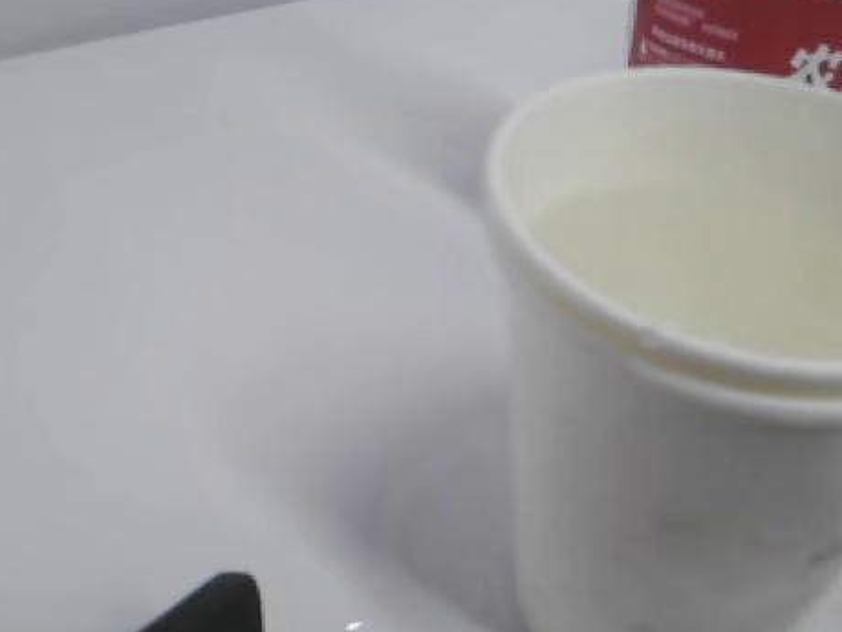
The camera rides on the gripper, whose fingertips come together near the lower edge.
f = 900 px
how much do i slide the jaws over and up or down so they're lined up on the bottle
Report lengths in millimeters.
Right by 45 mm, up by 74 mm.
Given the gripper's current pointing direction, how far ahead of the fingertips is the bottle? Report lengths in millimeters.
74 mm.
